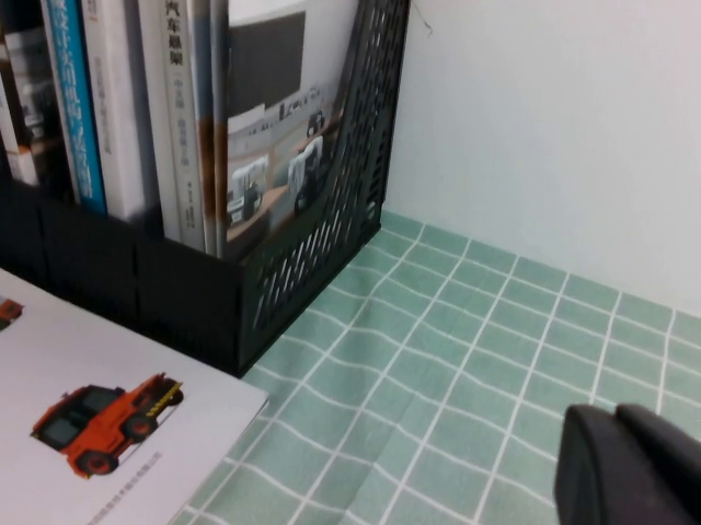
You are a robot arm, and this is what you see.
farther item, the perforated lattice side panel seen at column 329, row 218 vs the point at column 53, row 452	The perforated lattice side panel seen at column 329, row 218.
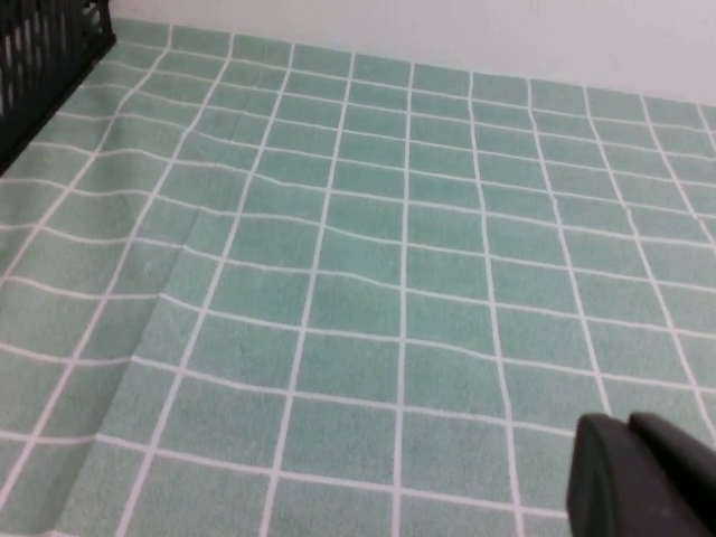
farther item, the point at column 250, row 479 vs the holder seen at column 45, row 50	The holder seen at column 45, row 50.
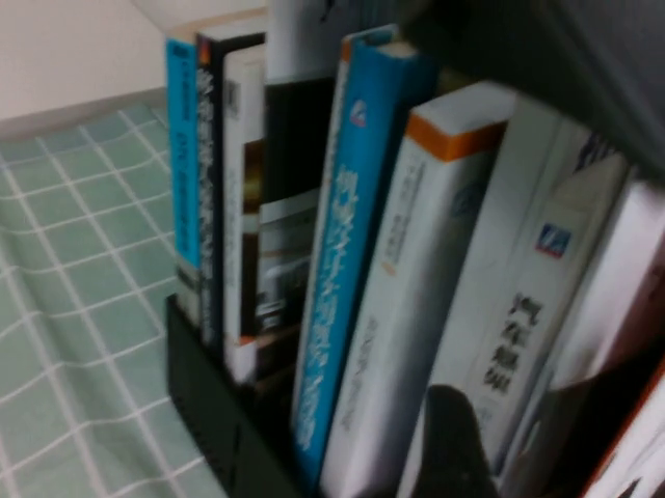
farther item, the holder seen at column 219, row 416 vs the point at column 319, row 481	The holder seen at column 219, row 416.
